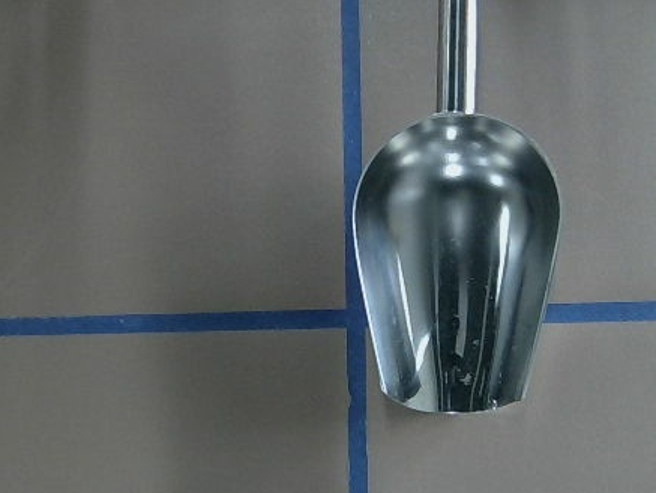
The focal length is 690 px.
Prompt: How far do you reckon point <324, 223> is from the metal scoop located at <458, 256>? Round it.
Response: 8cm.

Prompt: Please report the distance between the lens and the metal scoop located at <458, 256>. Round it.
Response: 33cm.

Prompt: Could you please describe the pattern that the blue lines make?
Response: The blue lines cross each other to form a grid-like cross pattern.

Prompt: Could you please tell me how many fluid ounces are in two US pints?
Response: There are 32 US fluid ounces in two US pints.

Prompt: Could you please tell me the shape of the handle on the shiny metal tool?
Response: A straight, narrow cylinder.

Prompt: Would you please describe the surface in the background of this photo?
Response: It is a plain, flat, greyish-brown surface.

